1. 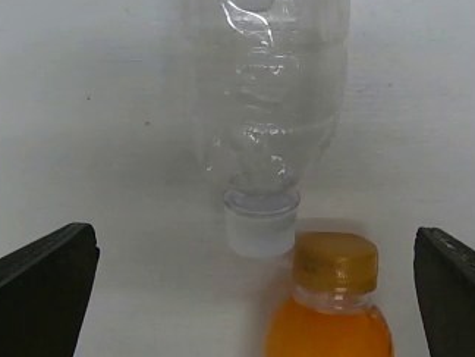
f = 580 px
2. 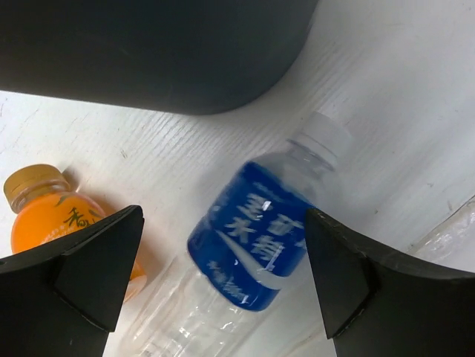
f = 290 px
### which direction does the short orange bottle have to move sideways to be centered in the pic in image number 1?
left

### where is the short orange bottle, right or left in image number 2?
left

